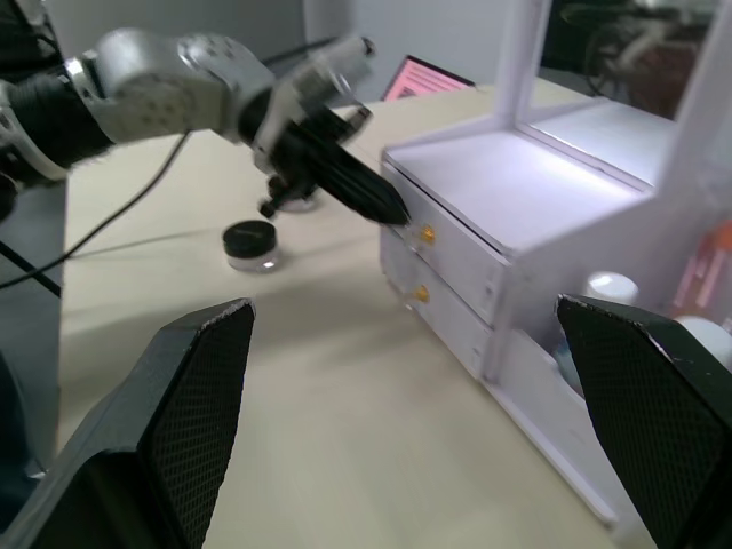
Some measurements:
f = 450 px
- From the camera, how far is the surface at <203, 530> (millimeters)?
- 71 mm.
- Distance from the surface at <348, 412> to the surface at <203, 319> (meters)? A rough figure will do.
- 0.24 m.
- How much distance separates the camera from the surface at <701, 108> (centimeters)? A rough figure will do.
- 25 cm.
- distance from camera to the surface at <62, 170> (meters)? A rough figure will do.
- 0.30 m.
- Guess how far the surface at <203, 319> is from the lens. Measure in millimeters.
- 78 mm.
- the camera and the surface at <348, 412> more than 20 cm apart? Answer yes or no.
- Yes.
